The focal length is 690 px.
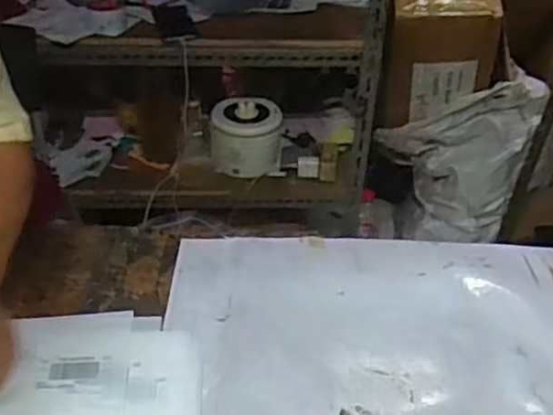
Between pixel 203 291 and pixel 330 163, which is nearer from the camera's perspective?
pixel 203 291

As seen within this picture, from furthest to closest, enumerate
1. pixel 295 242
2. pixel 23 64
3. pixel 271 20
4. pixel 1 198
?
pixel 271 20 → pixel 23 64 → pixel 295 242 → pixel 1 198

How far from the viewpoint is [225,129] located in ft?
5.508

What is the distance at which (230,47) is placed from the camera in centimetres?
147.5

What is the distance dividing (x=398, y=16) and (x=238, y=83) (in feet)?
1.925

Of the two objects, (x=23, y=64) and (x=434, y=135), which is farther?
(x=434, y=135)

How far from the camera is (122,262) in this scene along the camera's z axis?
2.689 feet

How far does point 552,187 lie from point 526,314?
1471mm

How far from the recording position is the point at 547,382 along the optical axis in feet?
2.192

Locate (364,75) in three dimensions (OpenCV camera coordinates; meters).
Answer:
(0.188, -0.283, 1.472)

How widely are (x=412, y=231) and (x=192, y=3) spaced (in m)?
0.965

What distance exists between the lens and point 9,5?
5.126ft

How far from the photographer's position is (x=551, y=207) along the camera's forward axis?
2012mm

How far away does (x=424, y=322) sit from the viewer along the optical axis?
2.382ft

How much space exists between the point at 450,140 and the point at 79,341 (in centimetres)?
140.7

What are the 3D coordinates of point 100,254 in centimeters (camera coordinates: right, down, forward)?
(-21.6, 5.8, 83.2)

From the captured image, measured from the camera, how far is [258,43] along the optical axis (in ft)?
4.835

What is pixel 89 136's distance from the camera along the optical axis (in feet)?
5.992

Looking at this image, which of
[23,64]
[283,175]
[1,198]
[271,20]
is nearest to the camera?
[1,198]

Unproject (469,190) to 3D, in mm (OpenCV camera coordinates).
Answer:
(530, -47, 1902)

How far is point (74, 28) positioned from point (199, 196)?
48.2 centimetres

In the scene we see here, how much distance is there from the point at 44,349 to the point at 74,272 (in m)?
0.130
